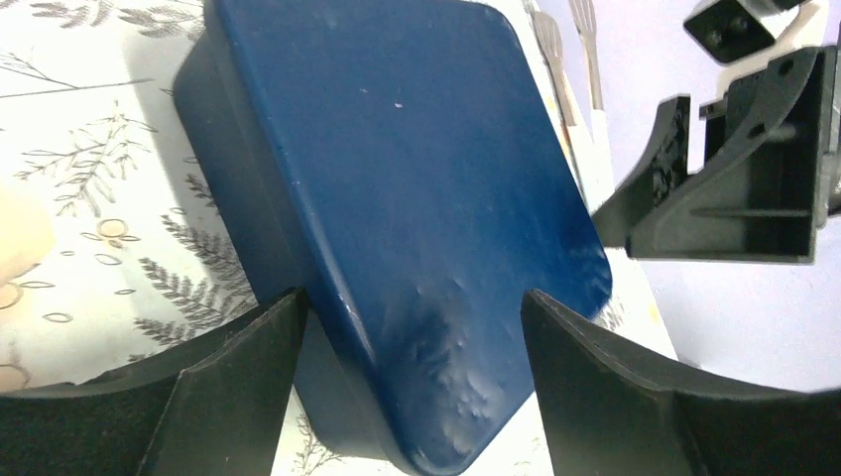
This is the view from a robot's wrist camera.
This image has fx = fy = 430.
the blue box at (363, 114) forward distance from tips along the gripper's axis - 5cm
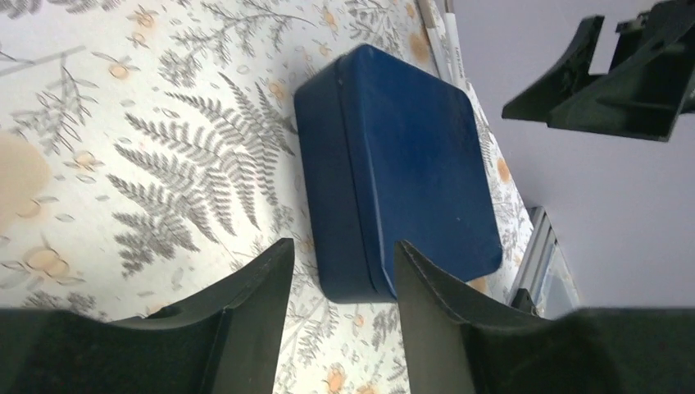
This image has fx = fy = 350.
the blue box at (392, 158) forward distance from tips along the gripper's axis - 10cm
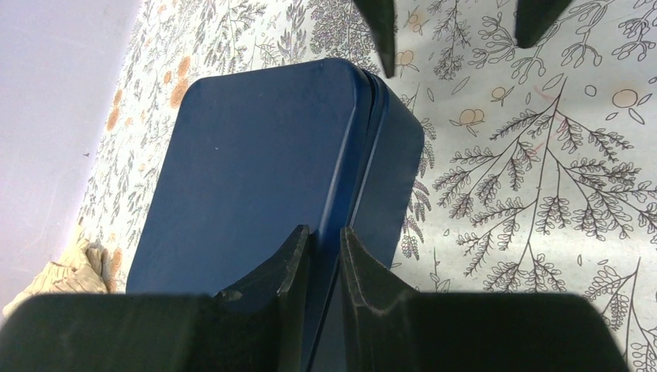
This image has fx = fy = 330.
the blue box at (295, 150) forward distance from tips along the gripper's axis - 4cm
